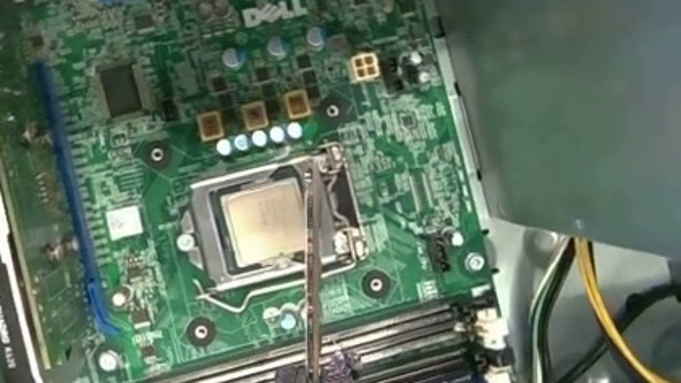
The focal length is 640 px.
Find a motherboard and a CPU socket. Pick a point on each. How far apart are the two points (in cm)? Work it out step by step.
Motherboard: pixel (88, 159), depth ≈ 26.3 cm
CPU socket: pixel (246, 215), depth ≈ 26.1 cm
Offset in the image plane ≈ 6.9 cm
Depth offset = 26.3 − 26.1 = 0.2 cm
Distance = √(offset in the image plane² + depth offset²) = √(6.9² + 0.2²) = 6.9 cm
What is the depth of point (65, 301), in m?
0.22
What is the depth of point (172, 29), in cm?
26.8
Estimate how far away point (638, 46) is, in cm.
15.8
